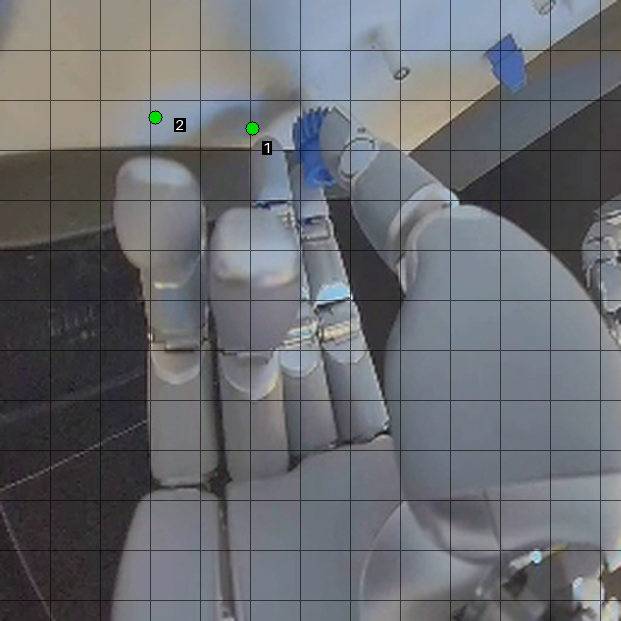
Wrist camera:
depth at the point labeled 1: 6 inches
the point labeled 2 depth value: 4 inches
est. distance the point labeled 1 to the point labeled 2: 2 inches
